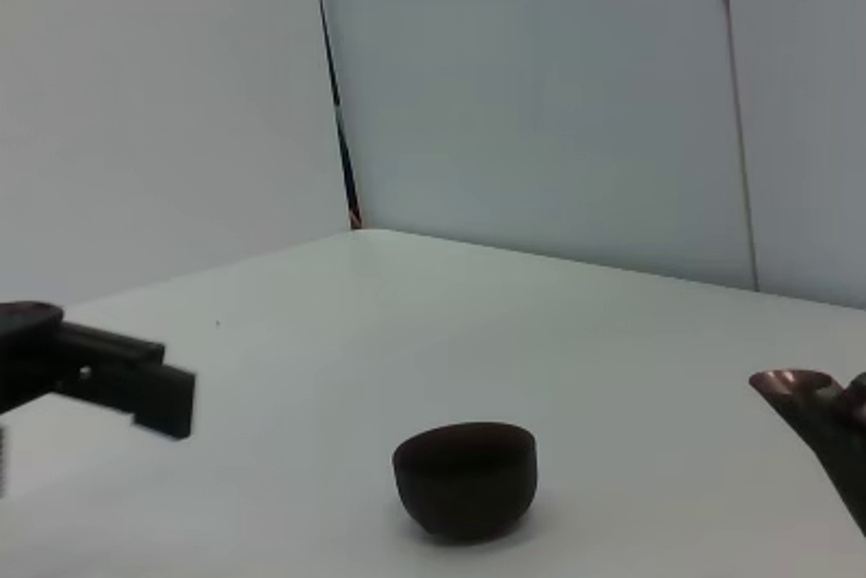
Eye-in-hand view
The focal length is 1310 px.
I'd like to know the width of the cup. 4.8 cm
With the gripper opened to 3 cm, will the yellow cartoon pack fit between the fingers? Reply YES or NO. not visible
